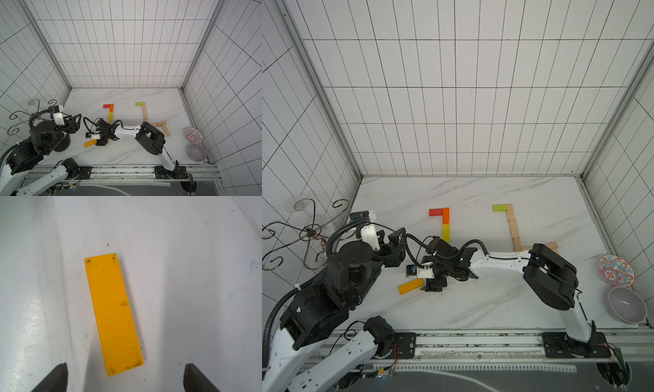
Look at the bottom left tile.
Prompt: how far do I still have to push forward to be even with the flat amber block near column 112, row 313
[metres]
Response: 0.036 metres

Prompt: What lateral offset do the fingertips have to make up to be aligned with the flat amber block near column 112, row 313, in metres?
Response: 0.011 metres to the left

